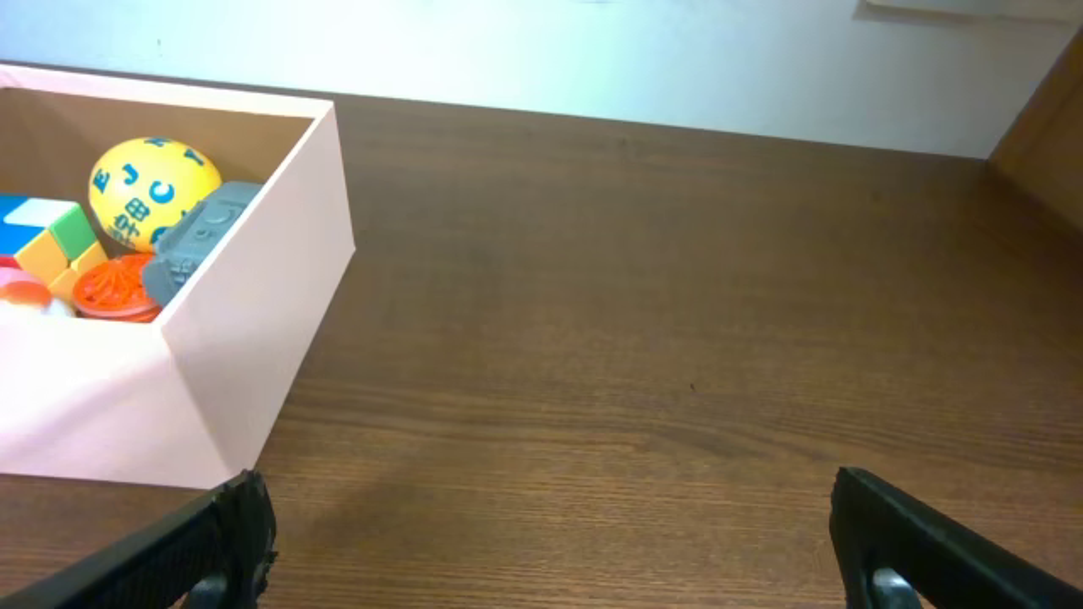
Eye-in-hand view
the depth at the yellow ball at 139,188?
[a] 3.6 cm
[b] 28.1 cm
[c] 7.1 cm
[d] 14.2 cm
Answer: [b]
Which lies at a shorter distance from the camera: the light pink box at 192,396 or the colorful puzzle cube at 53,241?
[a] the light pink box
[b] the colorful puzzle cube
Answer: [a]
